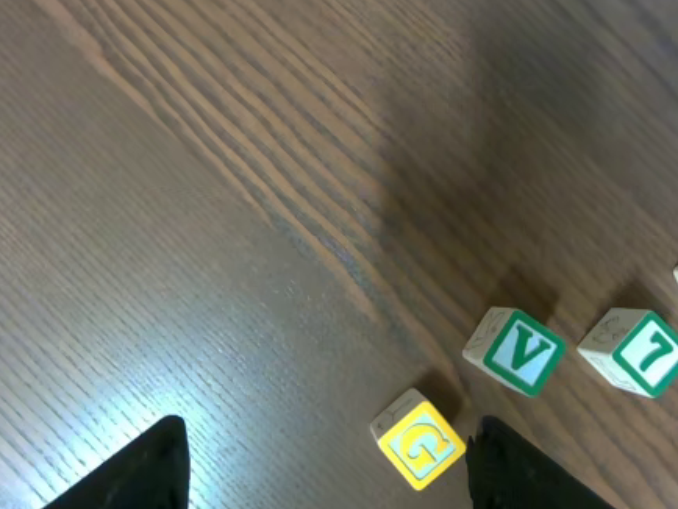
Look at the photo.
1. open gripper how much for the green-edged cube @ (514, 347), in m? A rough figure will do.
0.04 m
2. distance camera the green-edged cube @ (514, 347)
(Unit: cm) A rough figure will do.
23 cm
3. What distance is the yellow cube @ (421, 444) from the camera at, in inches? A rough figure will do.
9 in
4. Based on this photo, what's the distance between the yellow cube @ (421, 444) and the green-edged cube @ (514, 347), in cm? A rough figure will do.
6 cm
